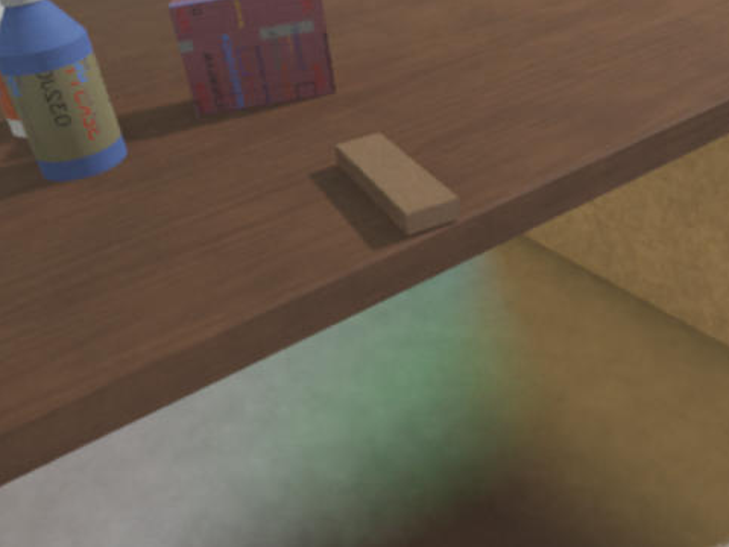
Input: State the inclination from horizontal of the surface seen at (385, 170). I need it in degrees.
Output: 0°
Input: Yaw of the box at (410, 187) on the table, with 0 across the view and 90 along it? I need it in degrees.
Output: 68°
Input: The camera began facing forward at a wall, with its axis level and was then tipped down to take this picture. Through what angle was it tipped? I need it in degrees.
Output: 34°
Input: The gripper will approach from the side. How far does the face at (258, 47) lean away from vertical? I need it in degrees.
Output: 0°
